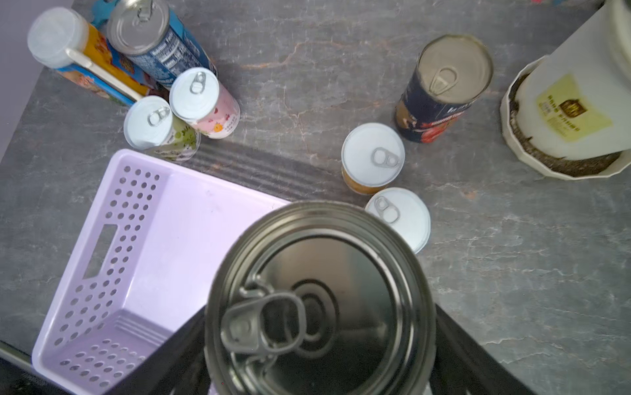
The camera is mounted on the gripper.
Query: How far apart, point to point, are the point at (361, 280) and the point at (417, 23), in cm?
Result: Around 41.3 centimeters, point to point.
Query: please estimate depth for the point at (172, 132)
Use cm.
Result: Roughly 30.3 centimeters from the viewpoint.
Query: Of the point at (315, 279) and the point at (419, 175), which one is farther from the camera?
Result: The point at (419, 175) is the farther one.
